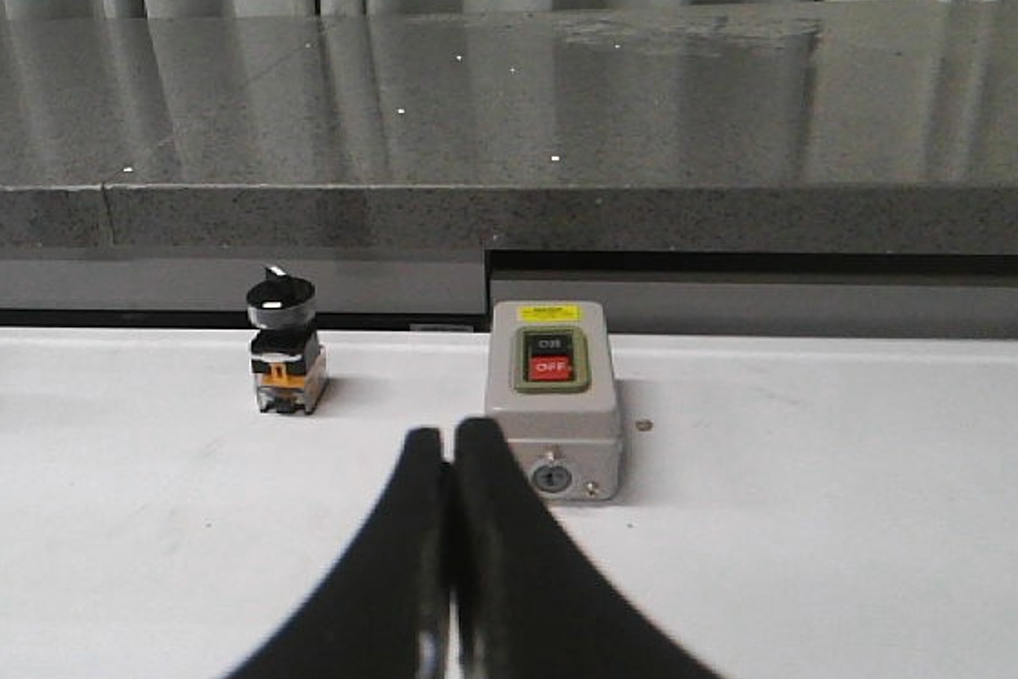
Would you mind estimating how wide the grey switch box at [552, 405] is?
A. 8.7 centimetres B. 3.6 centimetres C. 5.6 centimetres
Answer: C
